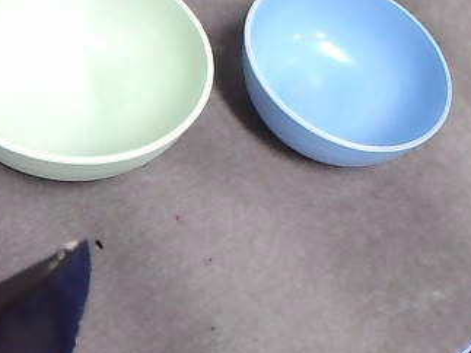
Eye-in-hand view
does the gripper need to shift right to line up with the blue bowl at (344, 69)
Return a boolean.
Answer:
true
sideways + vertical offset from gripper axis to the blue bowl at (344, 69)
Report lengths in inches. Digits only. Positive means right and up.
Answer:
[0.8, -2.0]
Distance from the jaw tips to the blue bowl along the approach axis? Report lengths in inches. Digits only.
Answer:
13.1
